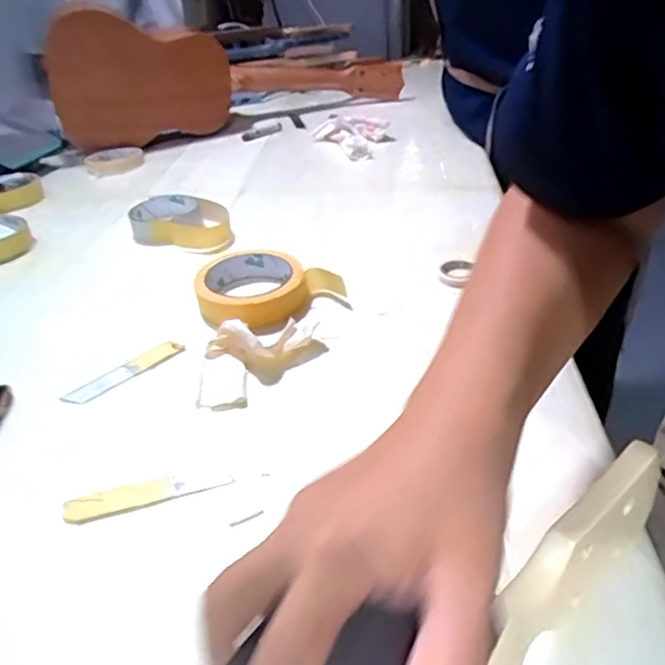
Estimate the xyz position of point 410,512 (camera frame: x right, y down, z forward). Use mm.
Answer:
(25, 59, 198)

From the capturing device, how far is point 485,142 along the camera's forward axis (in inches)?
33.59

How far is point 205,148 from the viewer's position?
948 millimetres

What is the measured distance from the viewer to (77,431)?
0.434m

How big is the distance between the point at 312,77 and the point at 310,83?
1.0cm

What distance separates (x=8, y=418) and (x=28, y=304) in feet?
0.560

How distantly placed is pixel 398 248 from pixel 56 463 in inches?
14.78

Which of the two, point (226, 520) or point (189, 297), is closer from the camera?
point (226, 520)

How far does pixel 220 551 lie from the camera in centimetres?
35.1

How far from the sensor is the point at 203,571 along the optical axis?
0.342 metres

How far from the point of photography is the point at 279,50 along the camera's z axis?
1.164m

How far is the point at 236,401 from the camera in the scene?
445 millimetres

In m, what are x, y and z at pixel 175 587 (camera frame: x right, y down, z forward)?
(-0.087, 0.140, 0.336)

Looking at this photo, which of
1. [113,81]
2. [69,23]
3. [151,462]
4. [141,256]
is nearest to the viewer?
[151,462]

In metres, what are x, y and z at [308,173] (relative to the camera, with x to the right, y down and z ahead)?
(-0.033, -0.222, 0.851)

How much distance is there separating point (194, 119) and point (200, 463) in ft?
2.437

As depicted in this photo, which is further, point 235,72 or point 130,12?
point 130,12

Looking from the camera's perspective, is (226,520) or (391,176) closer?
(226,520)

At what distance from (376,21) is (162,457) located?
1.343 metres

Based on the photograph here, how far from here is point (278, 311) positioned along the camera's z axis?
538 mm

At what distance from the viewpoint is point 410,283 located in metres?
0.567

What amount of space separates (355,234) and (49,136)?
0.536 metres

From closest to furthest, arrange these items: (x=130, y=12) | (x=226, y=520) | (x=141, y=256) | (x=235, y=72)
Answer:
(x=226, y=520), (x=141, y=256), (x=235, y=72), (x=130, y=12)
